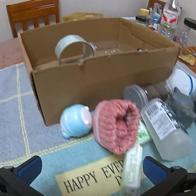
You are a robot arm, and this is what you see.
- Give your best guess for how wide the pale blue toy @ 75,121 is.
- About 4.6 cm.
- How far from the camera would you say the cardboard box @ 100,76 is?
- It's 22.1 cm away.
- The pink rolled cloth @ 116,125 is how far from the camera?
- 17.3 cm, roughly.
